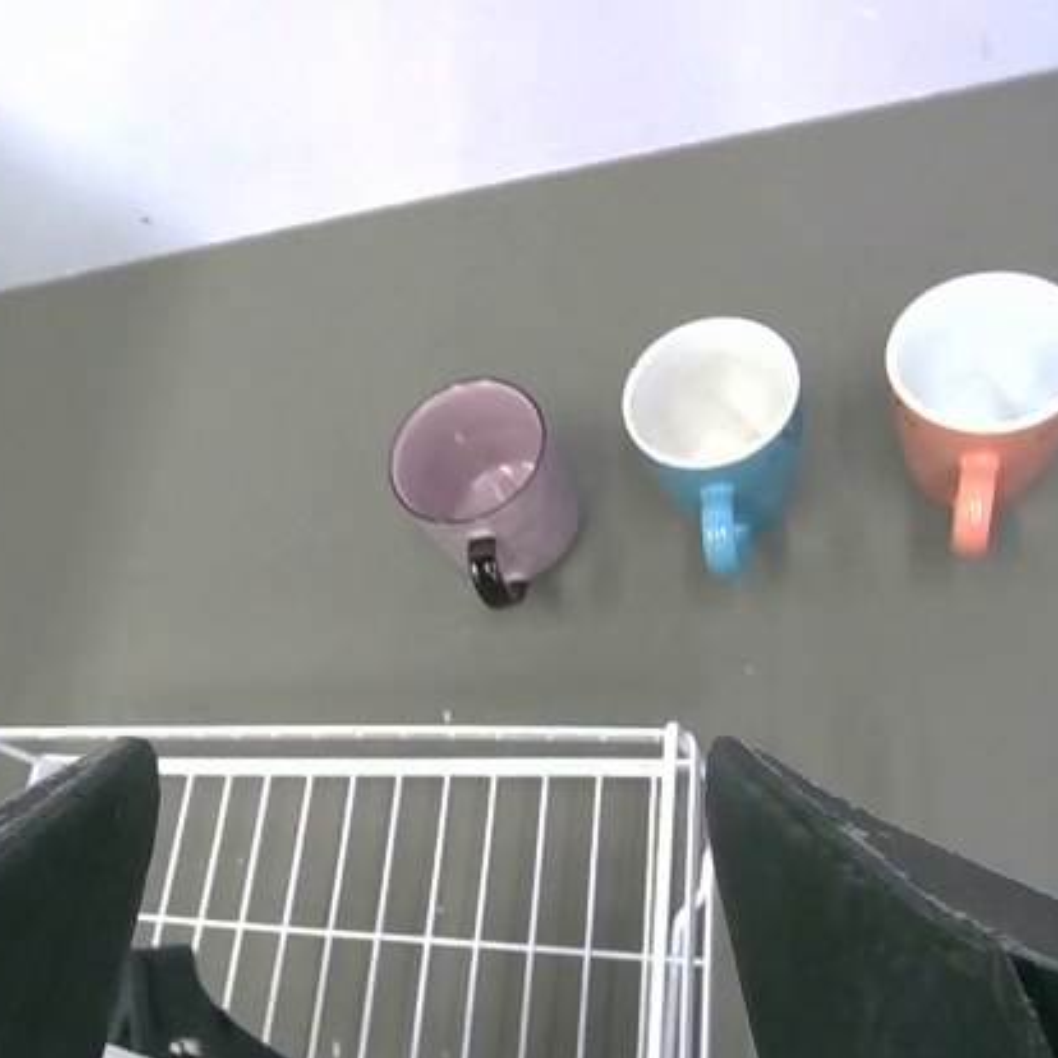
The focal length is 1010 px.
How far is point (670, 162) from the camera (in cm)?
67.3
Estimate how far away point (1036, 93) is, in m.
0.589
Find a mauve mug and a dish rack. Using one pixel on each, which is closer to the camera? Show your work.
Mauve mug: at (481, 474), depth ≈ 61.7 cm
Dish rack: at (458, 918), depth ≈ 52.6 cm
Comparison: 52.6 < 61.7
Closer: dish rack
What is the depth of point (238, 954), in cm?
56.3
